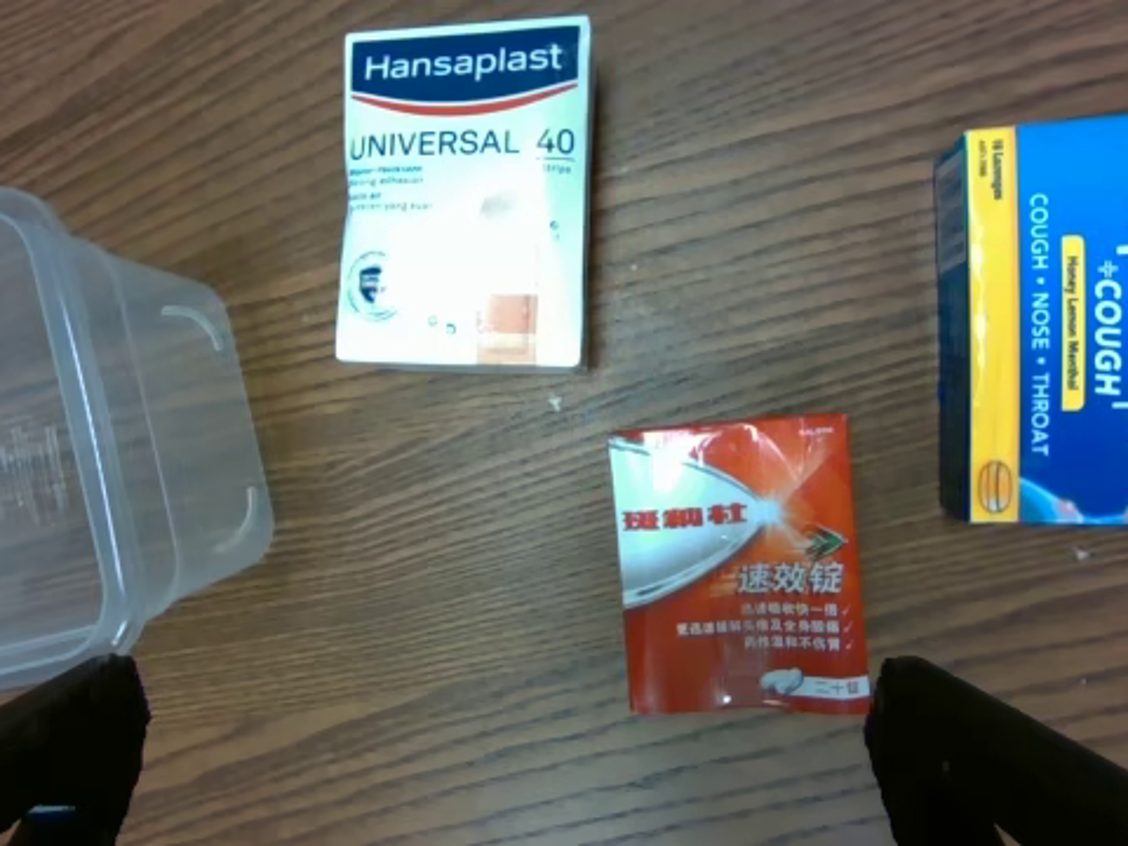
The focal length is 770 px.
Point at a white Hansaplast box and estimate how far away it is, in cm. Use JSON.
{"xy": [468, 95], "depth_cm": 23.4}
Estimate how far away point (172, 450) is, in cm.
23.1
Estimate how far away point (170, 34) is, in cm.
30.2
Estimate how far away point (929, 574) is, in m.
0.243
